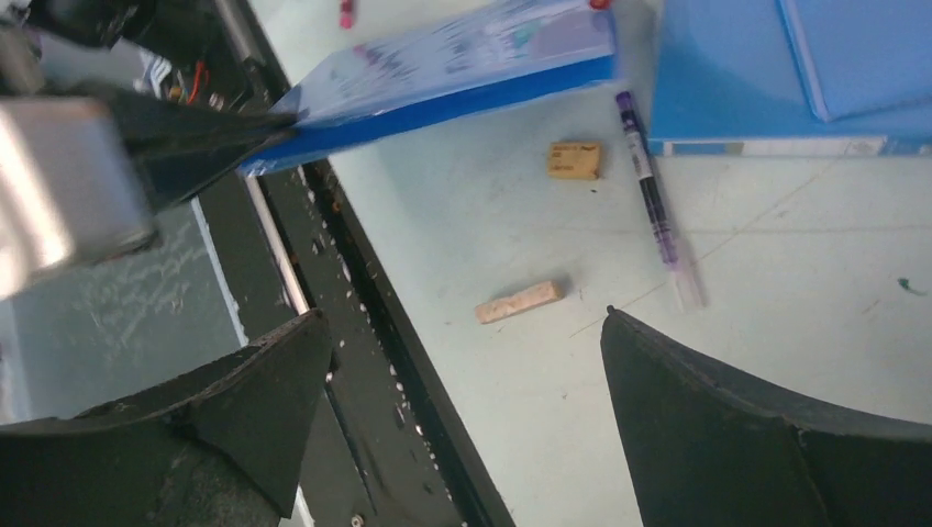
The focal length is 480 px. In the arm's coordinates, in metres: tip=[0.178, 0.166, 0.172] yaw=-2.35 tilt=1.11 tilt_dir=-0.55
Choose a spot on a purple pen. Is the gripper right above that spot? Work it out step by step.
Purple pen: at (656, 203)
Where the gripper would land: (574, 329)
Offset right in the picture ≈ 0.053 m
Offset up in the picture ≈ 0.072 m
Picture right, in the arm's axes = (cos(yaw), sin(yaw)) = (cos(-2.35), sin(-2.35)) = (-0.703, -0.711)
Picture up, in the arm's axes = (-sin(yaw), cos(yaw)) = (0.711, -0.703)
Move = offset right · picture right + offset up · picture up = 0.053 · (-0.703, -0.711) + 0.072 · (0.711, -0.703) = (0.014, -0.088) m
New position = tip + move = (0.178, 0.166) + (0.014, -0.088) = (0.192, 0.078) m
Distance to move = √(0.014² + (-0.088)²) = 0.089 m
Lined up (within 0.02 m)? 0.089 ≥ 0.02, so no
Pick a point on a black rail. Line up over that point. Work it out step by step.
Black rail: at (363, 307)
Where the gripper would land: (574, 329)
Offset right in the picture ≈ -0.162 m
Offset up in the picture ≈ 0.019 m
Picture right, in the arm's axes = (cos(yaw), sin(yaw)) = (cos(-2.35), sin(-2.35)) = (-0.703, -0.711)
Picture up, in the arm's axes = (-sin(yaw), cos(yaw)) = (0.711, -0.703)
Move = offset right · picture right + offset up · picture up = -0.162 · (-0.703, -0.711) + 0.019 · (0.711, -0.703) = (0.127, 0.102) m
New position = tip + move = (0.178, 0.166) + (0.127, 0.102) = (0.305, 0.268) m
Distance to move = √(0.127² + 0.102²) = 0.163 m
Already lined up (within 0.02 m)? 0.163 ≥ 0.02, so no
